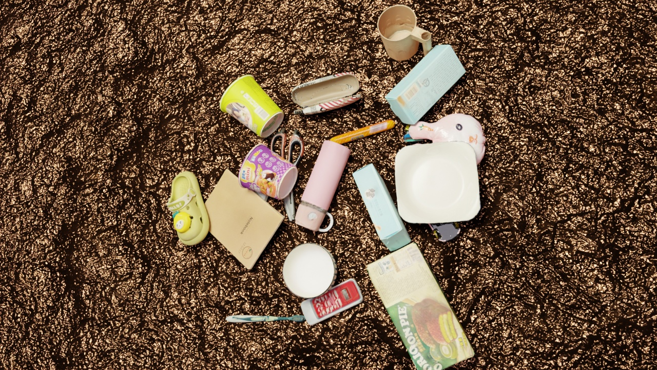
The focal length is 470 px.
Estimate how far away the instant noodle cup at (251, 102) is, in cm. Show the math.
Opposite edges: (227, 87), (281, 123)
Actual size across the view ≈ 15.3 cm
Size in pixels = sqrt((281 - 227)^2 + (123 - 87)^2) = 65 px
Depth = focal length * actual size / size in pixels = 470 * 15.3 / 65 = 110.6 cm
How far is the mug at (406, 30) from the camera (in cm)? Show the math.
Opposite edges: (389, 6), (410, 58)
Actual size across the view ≈ 12.3 cm
Size in pixels = sqrt((410 - 389)^2 + (58 - 6)^2) = 56 px
Depth = focal length * actual size / size in pixels = 470 * 12.3 / 56 = 103.2 cm
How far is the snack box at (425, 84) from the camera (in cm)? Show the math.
Opposite edges: (455, 53), (395, 114)
Actual size across the view ≈ 18.4 cm
Size in pixels = sqrt((455 - 395)^2 + (114 - 53)^2) = 86 px
Depth = focal length * actual size / size in pixels = 470 * 18.4 / 86 = 100.6 cm
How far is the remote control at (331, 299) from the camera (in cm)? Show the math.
Opposite edges: (303, 315), (359, 288)
Actual size across the view ≈ 13.5 cm
Size in pixels = sqrt((359 - 303)^2 + (315 - 288)^2) = 62 px
Depth = focal length * actual size / size in pixels = 470 * 13.5 / 62 = 102.3 cm
